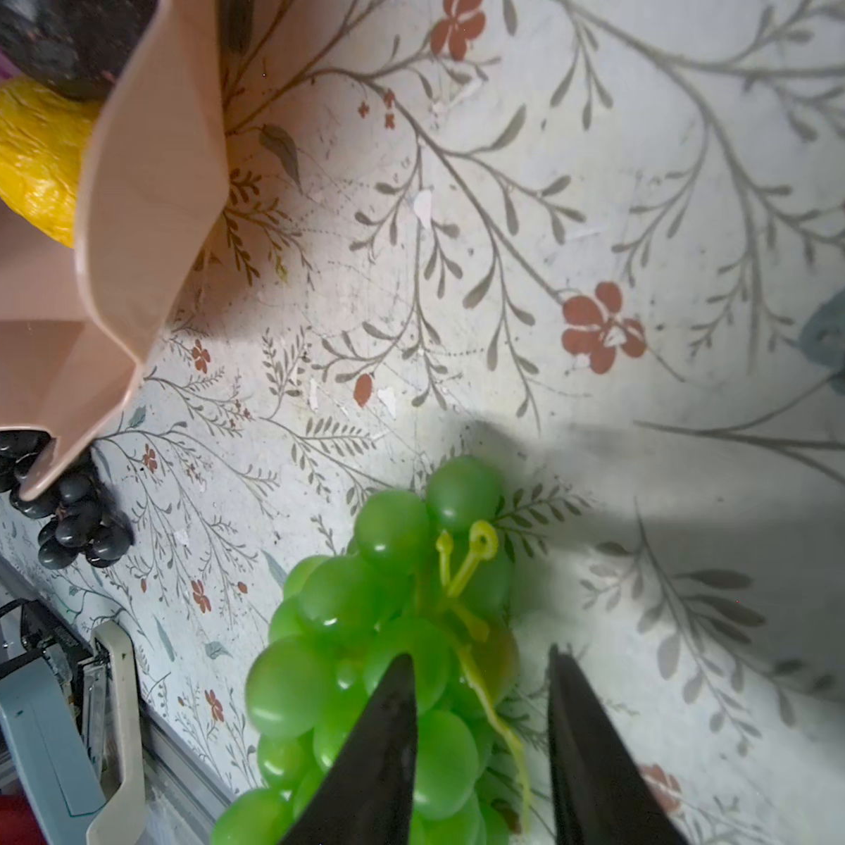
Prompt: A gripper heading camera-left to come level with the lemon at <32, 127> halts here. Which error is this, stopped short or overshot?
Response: stopped short

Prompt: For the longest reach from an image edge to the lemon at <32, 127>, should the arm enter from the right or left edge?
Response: right

